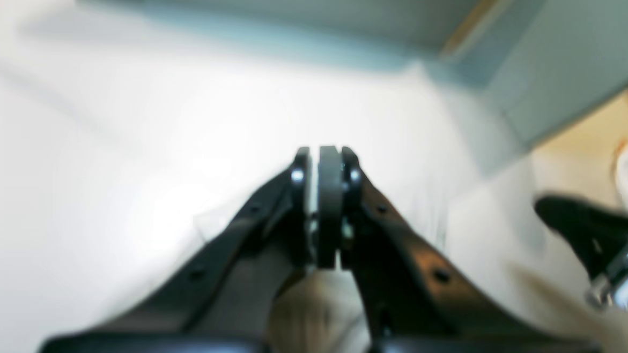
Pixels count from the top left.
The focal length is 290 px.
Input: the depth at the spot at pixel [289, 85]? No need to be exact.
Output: 52 cm
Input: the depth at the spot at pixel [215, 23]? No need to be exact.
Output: 55 cm
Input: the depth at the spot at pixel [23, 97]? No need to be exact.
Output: 37 cm
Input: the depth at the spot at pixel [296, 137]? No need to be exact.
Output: 47 cm
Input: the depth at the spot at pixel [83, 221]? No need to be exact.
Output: 32 cm
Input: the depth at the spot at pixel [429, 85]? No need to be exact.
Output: 65 cm
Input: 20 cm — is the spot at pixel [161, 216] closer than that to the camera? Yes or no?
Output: no
